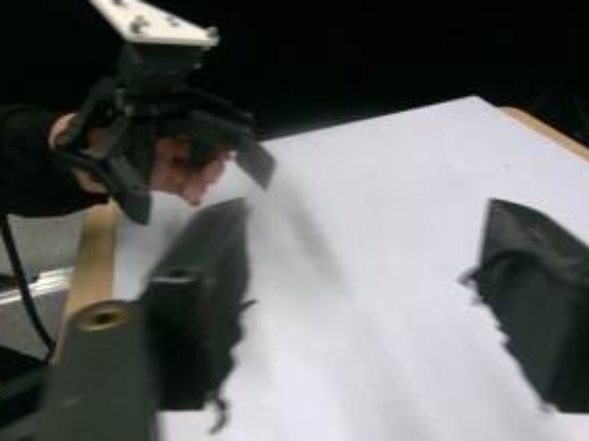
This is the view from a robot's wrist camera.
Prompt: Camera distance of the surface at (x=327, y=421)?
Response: Approximately 28.4 cm.

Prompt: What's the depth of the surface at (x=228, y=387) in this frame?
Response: Approximately 31.3 cm.

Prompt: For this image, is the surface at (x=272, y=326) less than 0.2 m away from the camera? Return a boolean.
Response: False

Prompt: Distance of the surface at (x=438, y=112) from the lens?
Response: Approximately 62.0 cm.

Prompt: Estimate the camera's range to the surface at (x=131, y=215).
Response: Approximately 27.1 cm.

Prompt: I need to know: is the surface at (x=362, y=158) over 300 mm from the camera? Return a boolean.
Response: True

